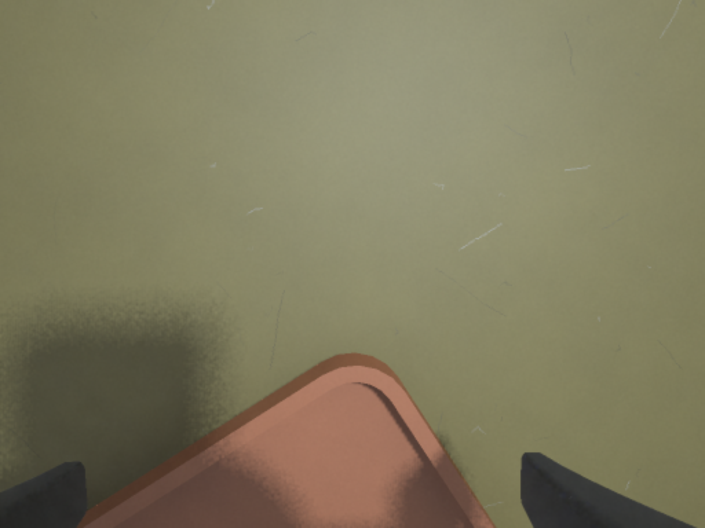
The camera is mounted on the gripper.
Looking at the image, is the spot at (671, 176) situated on the gripper's left or right? Reply in plain English. Answer: The spot at (671, 176) lies to the gripper's right.
I'm aiming for the spot at (522, 400): left or right from here? Reply in plain English. Answer: In the photo, the spot at (522, 400) is found to the right of the gripper.
What is the full left/right, up/down, forward/back move of the jaws toward the spot at (678, 270)? Reply in plain English. Answer: In the tool frame, the spot at (678, 270) is offset from the fingertips by 119mm right, 40mm up and 65mm forward.
